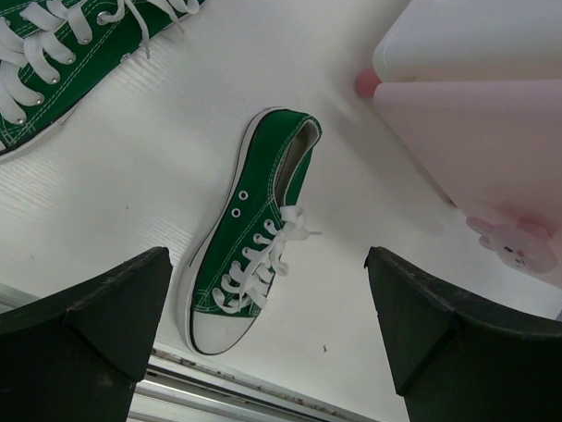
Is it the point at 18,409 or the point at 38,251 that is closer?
the point at 18,409

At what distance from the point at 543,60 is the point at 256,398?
1.499 ft

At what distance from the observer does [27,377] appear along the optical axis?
0.068 metres

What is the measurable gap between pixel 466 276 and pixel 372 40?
1.297 ft

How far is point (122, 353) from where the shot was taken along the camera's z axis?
0.106m

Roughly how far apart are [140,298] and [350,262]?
0.367 meters

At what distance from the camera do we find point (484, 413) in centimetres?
6.9

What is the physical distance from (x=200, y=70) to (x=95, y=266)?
20.0 cm

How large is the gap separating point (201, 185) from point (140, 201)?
5.7cm

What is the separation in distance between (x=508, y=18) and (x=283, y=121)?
0.561ft

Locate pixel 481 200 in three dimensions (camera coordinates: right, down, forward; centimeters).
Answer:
(18.1, -1.0, 32.3)

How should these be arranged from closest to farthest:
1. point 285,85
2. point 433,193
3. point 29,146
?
point 29,146
point 285,85
point 433,193

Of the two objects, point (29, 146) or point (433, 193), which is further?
point (433, 193)

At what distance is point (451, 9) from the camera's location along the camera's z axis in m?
0.254

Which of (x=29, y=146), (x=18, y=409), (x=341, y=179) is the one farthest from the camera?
(x=341, y=179)

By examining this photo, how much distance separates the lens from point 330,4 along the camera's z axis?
0.353m

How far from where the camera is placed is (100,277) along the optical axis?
10.8cm

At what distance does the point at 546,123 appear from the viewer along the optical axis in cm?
18.9

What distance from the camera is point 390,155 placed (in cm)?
43.8

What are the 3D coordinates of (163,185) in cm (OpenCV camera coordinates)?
(-10.9, -2.3, 33.4)

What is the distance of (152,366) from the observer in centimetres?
38.1

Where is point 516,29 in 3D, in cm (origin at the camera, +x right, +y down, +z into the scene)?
(13.2, -10.2, 20.1)
